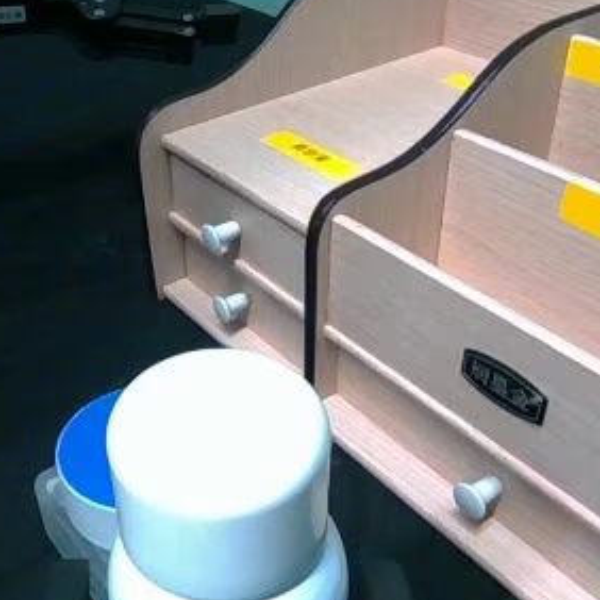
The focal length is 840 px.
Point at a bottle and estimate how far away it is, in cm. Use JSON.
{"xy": [226, 581], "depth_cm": 12.6}
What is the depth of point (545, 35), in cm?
30.1
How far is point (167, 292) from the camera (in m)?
0.405
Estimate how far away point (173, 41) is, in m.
0.393
